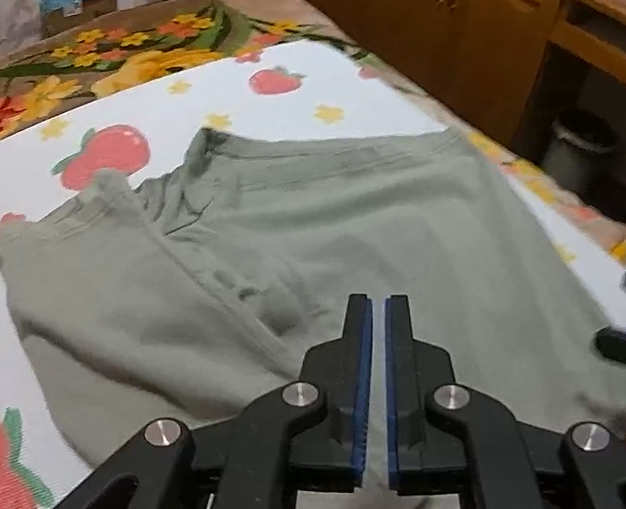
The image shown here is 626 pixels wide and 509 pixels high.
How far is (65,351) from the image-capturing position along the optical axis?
201 millimetres

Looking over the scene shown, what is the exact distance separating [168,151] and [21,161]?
134 millimetres

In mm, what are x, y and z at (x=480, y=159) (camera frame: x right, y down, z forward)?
(120, -68, 300)

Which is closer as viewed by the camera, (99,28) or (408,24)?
(99,28)

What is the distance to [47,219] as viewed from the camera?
26.2 cm

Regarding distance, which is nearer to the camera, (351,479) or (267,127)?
(351,479)

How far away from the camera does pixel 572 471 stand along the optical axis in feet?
0.190

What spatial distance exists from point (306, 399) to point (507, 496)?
40 millimetres

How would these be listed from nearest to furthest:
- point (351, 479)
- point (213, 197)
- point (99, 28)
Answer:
point (351, 479) → point (213, 197) → point (99, 28)

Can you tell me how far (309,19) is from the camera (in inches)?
43.48

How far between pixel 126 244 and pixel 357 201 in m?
0.144

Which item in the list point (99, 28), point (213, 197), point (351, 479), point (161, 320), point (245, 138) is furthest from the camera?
point (99, 28)

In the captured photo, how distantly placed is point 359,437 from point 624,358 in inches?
5.31

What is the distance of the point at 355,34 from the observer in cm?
162.0

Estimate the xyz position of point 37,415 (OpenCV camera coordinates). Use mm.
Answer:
(-143, 85, 186)

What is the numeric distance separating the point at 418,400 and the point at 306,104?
0.312 m

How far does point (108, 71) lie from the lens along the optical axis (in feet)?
2.973

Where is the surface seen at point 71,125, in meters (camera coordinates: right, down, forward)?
(-0.212, -0.102, 0.332)

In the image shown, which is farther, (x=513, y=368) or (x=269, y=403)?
(x=513, y=368)

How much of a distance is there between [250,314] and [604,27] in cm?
126.5

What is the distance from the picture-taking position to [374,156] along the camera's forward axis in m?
0.304

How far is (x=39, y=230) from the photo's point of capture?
251mm

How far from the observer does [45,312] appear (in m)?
0.208
